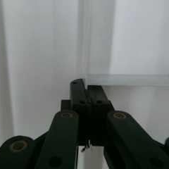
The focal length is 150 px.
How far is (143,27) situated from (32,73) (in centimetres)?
11.8

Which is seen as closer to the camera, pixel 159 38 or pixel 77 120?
pixel 77 120

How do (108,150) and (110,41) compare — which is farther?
(110,41)

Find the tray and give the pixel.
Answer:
(139, 80)

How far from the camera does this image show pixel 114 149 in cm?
6.9

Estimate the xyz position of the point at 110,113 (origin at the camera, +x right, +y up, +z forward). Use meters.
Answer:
(0.012, -0.014, 0.075)

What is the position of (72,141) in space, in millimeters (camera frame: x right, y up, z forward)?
(-5, -21, 56)

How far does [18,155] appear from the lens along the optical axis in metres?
0.050

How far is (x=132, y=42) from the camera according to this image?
14.8 centimetres

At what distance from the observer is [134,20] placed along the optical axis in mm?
141

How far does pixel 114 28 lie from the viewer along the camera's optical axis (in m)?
0.143

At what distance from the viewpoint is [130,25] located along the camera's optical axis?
142 millimetres

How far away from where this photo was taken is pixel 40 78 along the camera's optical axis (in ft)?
0.534

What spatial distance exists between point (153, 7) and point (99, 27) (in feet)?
0.162

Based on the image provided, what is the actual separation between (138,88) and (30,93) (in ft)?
0.385

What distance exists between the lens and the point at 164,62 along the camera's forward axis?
15.7 cm

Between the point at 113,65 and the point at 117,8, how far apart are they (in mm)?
52
